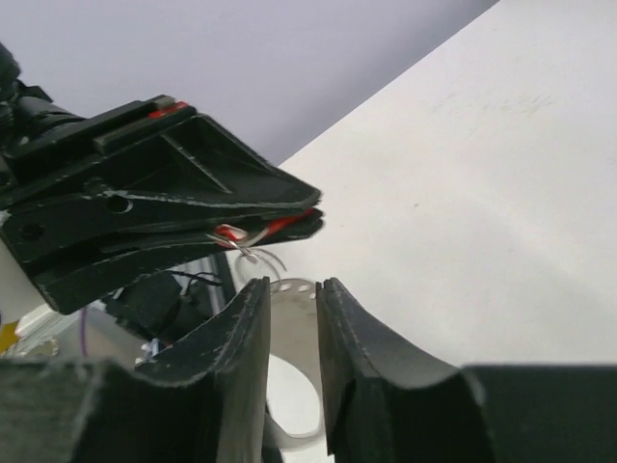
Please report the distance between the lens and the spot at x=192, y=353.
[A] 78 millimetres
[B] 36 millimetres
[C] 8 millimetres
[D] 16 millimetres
[A] 78 millimetres
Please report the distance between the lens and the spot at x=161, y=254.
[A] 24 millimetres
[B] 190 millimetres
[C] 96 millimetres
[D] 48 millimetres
[B] 190 millimetres
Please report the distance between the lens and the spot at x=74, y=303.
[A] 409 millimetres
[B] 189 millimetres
[B] 189 millimetres
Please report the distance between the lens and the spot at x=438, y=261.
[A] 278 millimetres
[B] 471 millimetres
[B] 471 millimetres
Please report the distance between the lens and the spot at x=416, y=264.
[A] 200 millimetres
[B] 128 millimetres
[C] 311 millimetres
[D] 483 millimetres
[D] 483 millimetres
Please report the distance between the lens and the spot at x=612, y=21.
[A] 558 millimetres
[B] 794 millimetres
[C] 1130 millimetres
[A] 558 millimetres
